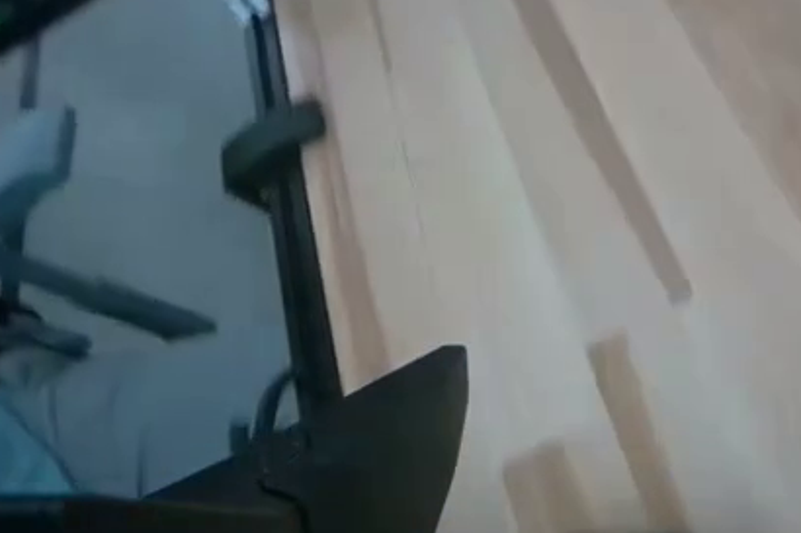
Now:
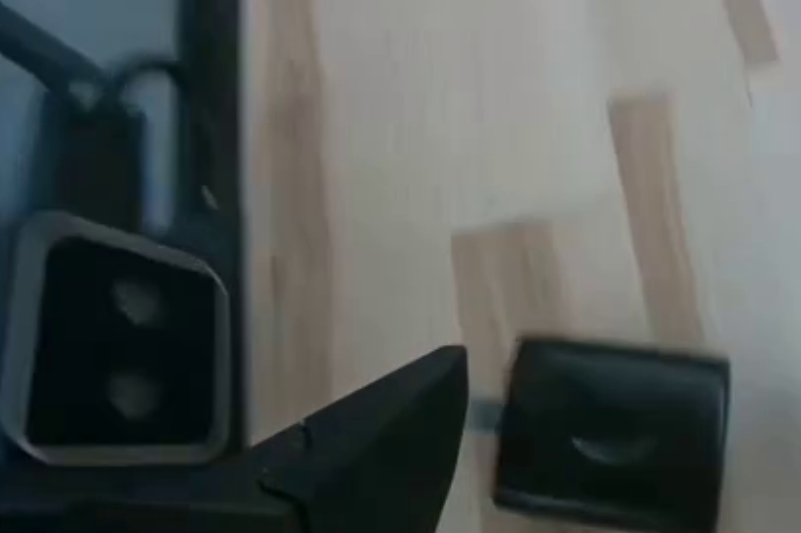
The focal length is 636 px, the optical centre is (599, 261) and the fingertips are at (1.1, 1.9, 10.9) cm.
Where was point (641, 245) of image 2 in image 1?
[628, 451]
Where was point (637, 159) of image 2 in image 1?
[614, 386]
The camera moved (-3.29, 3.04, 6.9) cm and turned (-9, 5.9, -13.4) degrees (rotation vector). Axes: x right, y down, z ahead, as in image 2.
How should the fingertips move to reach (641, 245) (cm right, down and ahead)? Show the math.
In image 1: (628, 451)
Lens distortion: small
With the camera's turn undone = (628, 451) rotated by (9, -5.9, 13.4) degrees = (531, 341)
Disparity in x = 531 - 641 = -110 px
Pixels from centre = 531 - 599 = -68 px
Depth = (focal length · move right - pixels from centre · move ahead) / disparity = (636 · (-3.29) - (-68) · 6.9) / (-110) = (-2092.44 - (-469.2)) / (-110) = -1623.24 / (-110) = 14.8 cm
Right of the camera = (x - centre x) · depth / focal length = (641 - 599) · 14.8 / 636 = 1.0 cm
Down from the camera = (y - centre y) · depth / focal length = (245 - 261) · 14.8 / 636 = -0.4 cm
From the fingertips = (right, down, depth) - fingertips = (1.0, -0.4, 14.8) - (1.1, 1.9, 10.9) = (-0.1, -2.3, 3.9) cm
Between the fingers? no
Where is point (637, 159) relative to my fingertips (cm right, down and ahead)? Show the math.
In image 1: (614, 386)
Lens distortion: small
With the camera's turn undone = (614, 386) rotated by (9, -5.9, 13.4) degrees = (532, 278)
Disparity in y = 278 - 159 = 119 px
Pixels from centre = 278 - 261 = 17 px
Depth = (focal length · move down - pixels from centre · move ahead) / disparity = (636 · 3.04 - 17 · 6.9) / 119 = (1933.44 - 117.3) / 119 = 1816.14 / 119 = 15.3 cm
Right of the camera = (x - centre x) · depth / focal length = (637 - 599) · 15.3 / 636 = 0.9 cm
Down from the camera = (y - centre y) · depth / focal length = (159 - 261) · 15.3 / 636 = -2.5 cm
From the fingertips = (right, down, depth) - fingertips = (0.9, -2.5, 15.3) - (1.1, 1.9, 10.9) = (-0.2, -4.4, 4.4) cm
Between the fingers? no
